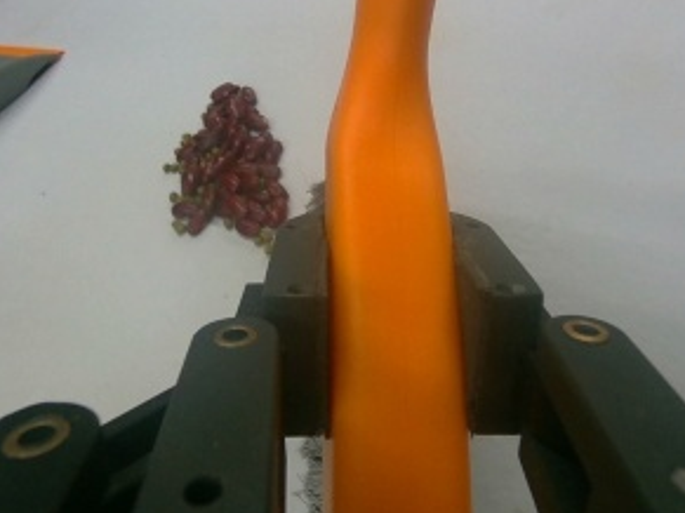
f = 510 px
1. What's farther from the viewpoint: the spot at (x=337, y=17) or the handle at (x=391, y=271)?
The spot at (x=337, y=17)
2. Of the beans at (x=227, y=158) and the spot at (x=15, y=147), which one is farther from the camera?
The spot at (x=15, y=147)
3. distance from camera to the spot at (x=479, y=481)? Round it. Spell it out.
Fifteen centimetres
4. the depth at the spot at (x=342, y=377)? Round it. Spell it out.
Eight centimetres
5. Depth check: is the spot at (x=662, y=15) in front of the spot at (x=606, y=380) from the camera's point of view? (Y/N)
N
6. How far off is the spot at (x=311, y=295) from whoever took this picture? Round it. Spell it out.
Eight centimetres
7. how far is the spot at (x=15, y=147) from the beans at (x=227, y=158) in real life
Round it. Spell it out.
Eighteen centimetres
